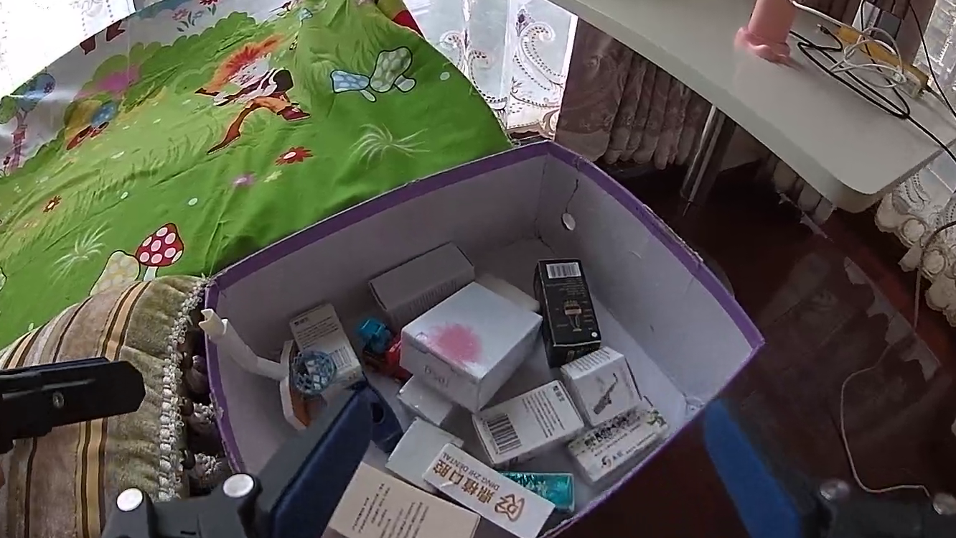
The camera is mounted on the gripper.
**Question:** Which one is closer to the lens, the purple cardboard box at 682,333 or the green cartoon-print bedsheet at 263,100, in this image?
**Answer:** the purple cardboard box

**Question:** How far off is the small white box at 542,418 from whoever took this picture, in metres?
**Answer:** approximately 0.288 m

